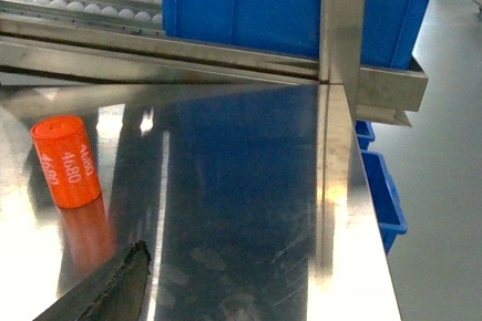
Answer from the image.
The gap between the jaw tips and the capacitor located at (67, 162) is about 39 cm.
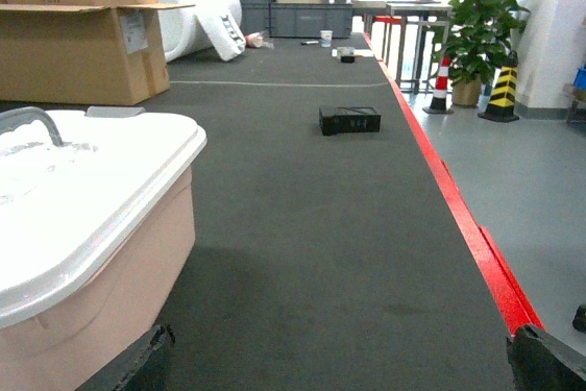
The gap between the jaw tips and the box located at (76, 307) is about 22 cm.
